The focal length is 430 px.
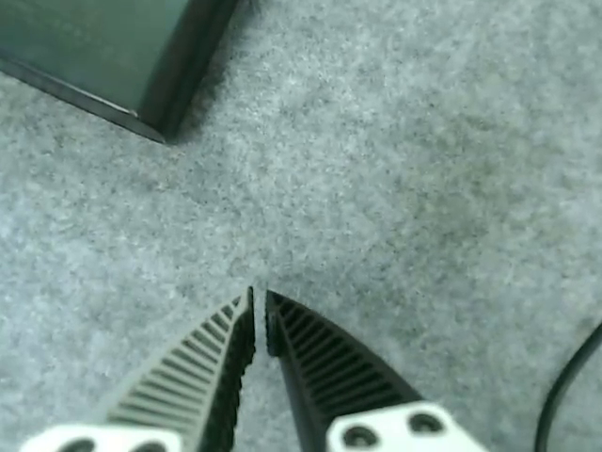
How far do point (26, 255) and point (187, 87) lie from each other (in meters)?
0.07

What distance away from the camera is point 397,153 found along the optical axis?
0.14 meters

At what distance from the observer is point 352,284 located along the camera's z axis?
0.453 ft

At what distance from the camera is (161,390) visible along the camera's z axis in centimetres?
8.3

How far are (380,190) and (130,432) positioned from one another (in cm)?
9.9

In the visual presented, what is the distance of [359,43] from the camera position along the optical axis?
141mm

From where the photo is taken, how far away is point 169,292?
13.2 centimetres

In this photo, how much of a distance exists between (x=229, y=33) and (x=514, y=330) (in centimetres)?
13.6

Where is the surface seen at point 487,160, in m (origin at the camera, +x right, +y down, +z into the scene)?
(0.066, -0.021, 0.144)

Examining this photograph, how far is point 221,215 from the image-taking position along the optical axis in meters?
0.14

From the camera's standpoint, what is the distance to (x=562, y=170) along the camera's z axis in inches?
5.83

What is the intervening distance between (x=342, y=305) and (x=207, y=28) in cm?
9.3

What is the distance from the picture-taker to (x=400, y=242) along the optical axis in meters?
0.14

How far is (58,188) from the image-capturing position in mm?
130

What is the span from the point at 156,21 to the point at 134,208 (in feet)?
0.18

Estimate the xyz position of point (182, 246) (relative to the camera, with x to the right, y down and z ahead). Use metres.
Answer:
(-0.034, 0.008, 0.133)

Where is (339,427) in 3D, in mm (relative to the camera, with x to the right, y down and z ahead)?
(8, 34, 71)
